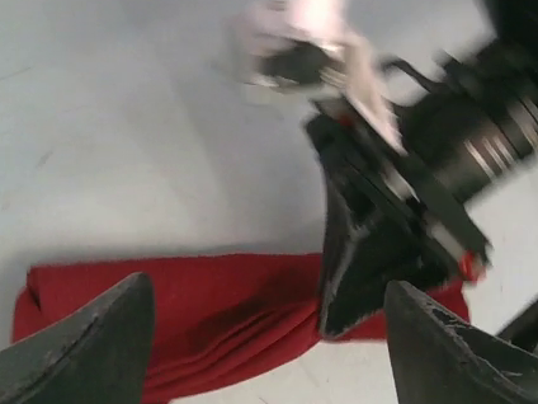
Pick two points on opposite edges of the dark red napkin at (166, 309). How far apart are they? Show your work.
Actual size ≈ 7.8 cm
Endpoints: (164, 258), (172, 399)
Apparent size = sqrt((172 - 164)^2 + (399 - 258)^2) = 141 px
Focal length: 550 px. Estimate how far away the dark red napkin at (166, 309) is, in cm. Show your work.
Distance from the camera = focal length * actual size / apparent size = 550 * 7.8 / 141 = 30.4 cm
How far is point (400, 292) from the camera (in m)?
0.137
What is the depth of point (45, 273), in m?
0.289
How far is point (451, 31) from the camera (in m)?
0.434
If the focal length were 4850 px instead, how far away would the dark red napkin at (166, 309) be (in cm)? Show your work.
Distance from the camera = focal length * actual size / apparent size = 4850 * 7.8 / 141 = 268.3 cm
